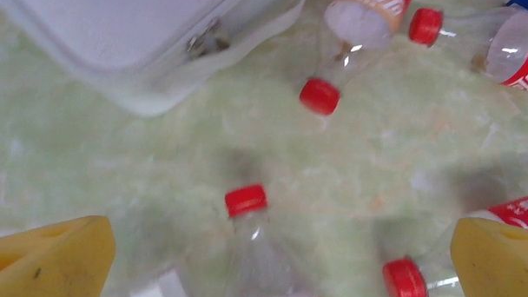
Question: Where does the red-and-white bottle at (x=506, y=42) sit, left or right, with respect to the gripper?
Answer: right

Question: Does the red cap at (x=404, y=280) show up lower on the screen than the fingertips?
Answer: yes

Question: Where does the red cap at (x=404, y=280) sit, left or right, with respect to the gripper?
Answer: right

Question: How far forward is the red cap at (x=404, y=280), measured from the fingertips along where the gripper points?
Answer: 7.1 centimeters

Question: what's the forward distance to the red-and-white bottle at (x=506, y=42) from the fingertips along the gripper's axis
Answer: 19.6 centimeters

